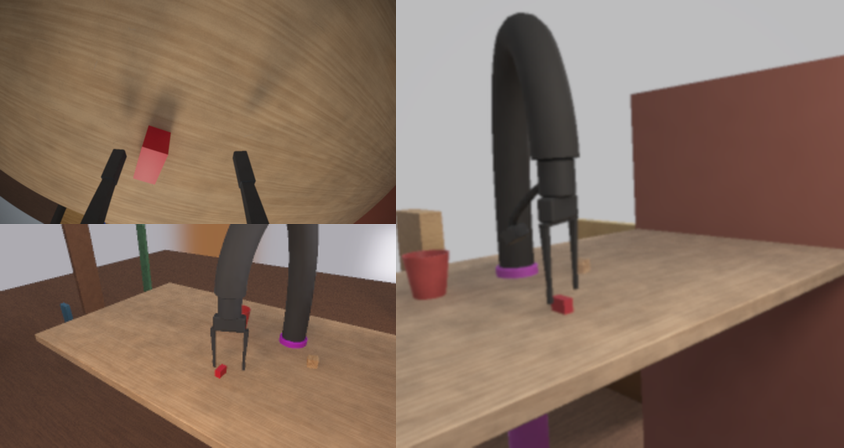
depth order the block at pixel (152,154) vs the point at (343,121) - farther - The point at (343,121)
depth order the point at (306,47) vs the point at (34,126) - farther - The point at (34,126)
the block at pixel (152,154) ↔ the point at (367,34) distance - 0.192m
